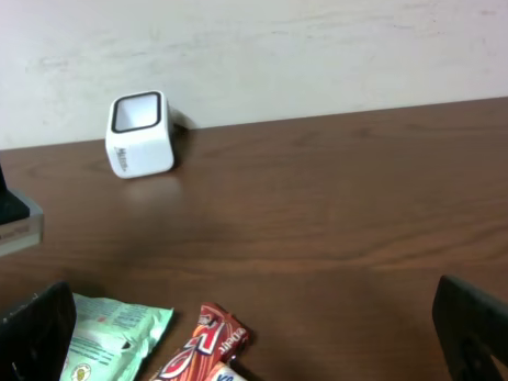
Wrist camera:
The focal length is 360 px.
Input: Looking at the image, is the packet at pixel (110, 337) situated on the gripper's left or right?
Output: Left!
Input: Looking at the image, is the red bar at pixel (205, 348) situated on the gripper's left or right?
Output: Left!
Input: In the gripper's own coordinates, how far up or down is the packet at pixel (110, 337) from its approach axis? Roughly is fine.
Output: You'd move 14 cm down.
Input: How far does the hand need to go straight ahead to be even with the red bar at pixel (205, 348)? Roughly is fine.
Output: Still 10 cm.
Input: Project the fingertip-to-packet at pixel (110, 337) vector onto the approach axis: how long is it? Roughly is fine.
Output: The packet at pixel (110, 337) is 11 cm ahead.
